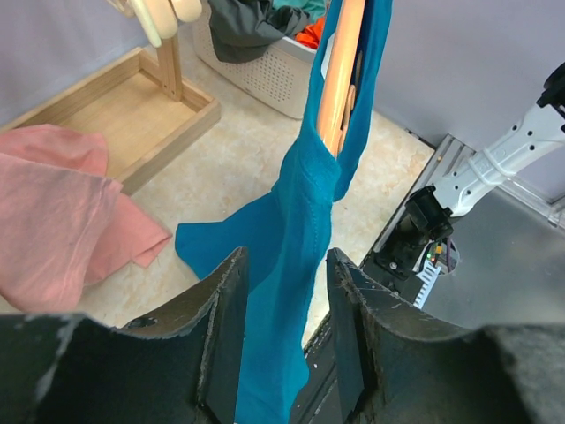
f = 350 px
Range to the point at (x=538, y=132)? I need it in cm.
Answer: 44.3
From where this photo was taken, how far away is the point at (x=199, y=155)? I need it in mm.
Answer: 709
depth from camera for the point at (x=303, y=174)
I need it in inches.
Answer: 6.2
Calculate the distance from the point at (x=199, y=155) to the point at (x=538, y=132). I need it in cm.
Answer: 57.3
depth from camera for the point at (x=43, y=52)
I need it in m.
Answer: 0.685
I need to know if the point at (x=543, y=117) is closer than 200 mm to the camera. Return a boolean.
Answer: False
